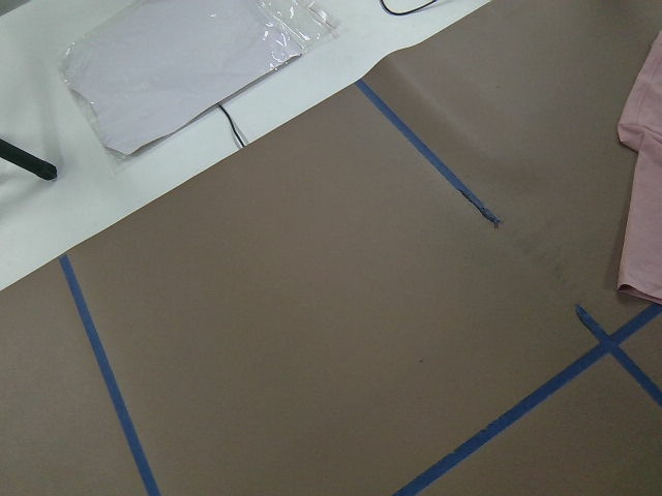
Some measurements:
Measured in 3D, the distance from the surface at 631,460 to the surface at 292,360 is 11.5 inches.
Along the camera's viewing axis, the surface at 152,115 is 29.6 inches out.
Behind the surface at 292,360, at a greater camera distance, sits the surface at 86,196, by 9.8 inches.
